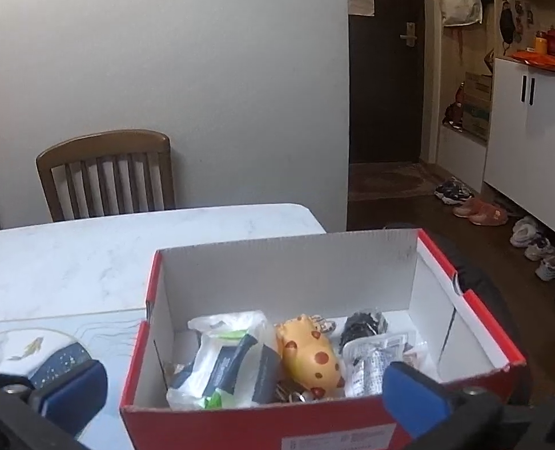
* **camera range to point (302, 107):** 1.36 meters
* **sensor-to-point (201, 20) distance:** 1.19 meters
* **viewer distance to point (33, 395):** 0.08 meters
